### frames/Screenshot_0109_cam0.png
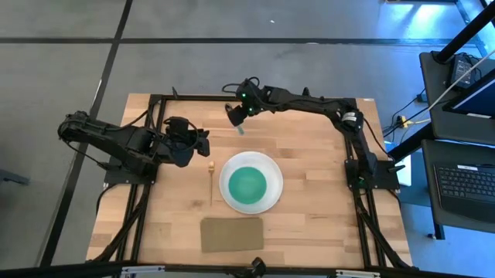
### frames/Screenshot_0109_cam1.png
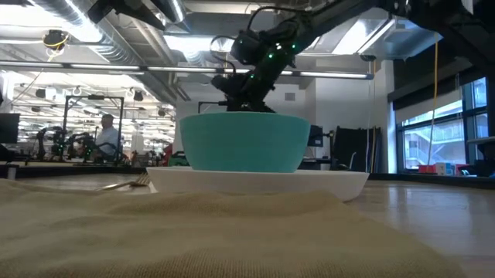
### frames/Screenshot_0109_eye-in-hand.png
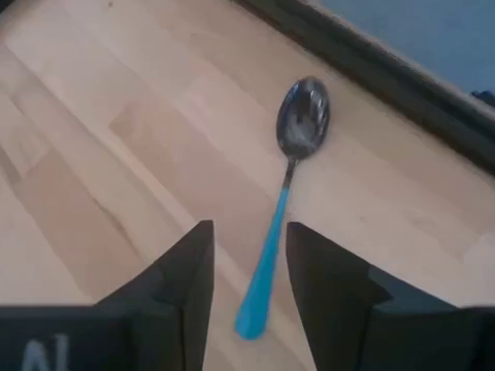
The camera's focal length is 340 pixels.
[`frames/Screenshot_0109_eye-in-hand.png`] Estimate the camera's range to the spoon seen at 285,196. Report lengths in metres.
0.224
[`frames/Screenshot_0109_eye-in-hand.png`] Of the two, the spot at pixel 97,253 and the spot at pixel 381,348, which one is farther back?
spot at pixel 97,253
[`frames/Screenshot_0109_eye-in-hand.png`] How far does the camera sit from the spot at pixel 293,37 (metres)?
0.256
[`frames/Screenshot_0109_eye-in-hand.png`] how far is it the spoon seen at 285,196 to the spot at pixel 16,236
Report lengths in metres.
0.215
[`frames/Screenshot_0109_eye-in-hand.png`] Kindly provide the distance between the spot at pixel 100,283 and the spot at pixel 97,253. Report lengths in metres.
0.022
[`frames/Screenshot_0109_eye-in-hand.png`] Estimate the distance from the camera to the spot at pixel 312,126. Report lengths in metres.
0.222
